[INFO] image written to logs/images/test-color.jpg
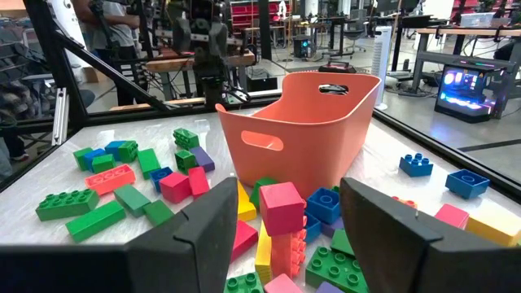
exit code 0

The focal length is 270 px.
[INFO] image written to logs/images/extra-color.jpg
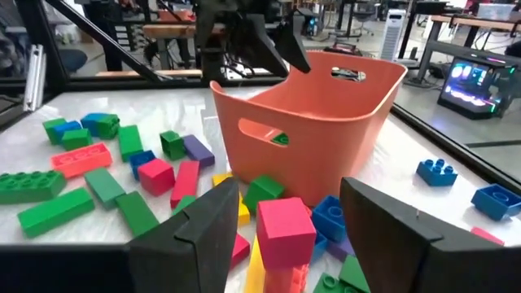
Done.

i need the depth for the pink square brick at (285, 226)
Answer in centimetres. 15.6 cm
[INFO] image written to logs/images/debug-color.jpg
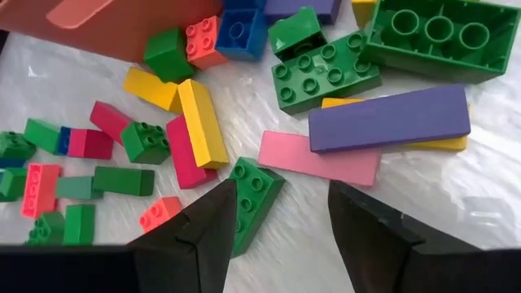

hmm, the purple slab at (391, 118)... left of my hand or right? right
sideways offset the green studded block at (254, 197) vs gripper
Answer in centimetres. left 1.4 cm
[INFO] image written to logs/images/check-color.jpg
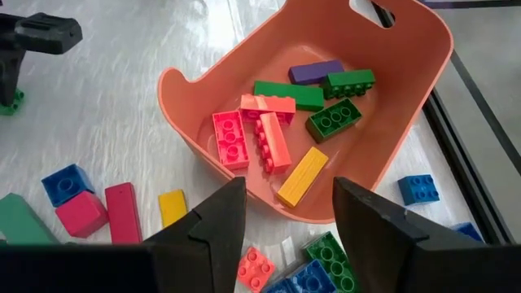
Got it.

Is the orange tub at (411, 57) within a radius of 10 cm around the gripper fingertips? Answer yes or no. no
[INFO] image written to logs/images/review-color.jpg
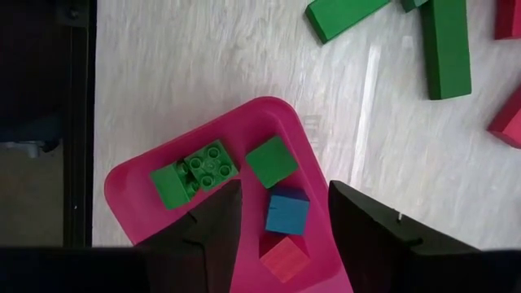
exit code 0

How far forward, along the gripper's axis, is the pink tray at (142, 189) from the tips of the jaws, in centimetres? 9.7 cm
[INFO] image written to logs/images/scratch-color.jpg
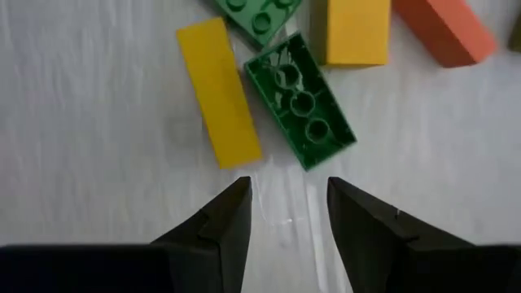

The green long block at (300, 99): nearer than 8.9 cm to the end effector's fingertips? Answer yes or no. yes
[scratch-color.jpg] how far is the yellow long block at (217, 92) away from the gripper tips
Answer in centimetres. 6.3 cm
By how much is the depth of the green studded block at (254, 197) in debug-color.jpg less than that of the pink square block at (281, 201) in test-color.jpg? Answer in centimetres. 3.2 cm
